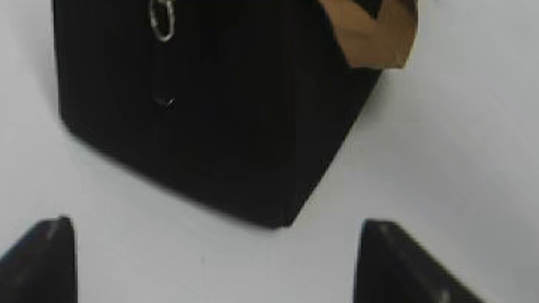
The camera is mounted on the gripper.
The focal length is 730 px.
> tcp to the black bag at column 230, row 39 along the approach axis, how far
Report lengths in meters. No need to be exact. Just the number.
0.20
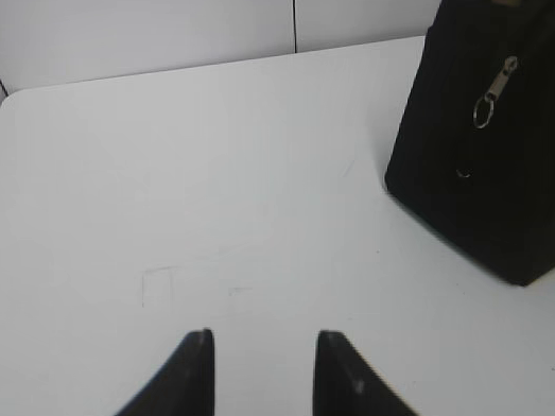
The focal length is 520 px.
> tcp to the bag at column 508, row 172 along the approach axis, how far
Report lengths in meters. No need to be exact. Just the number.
0.26
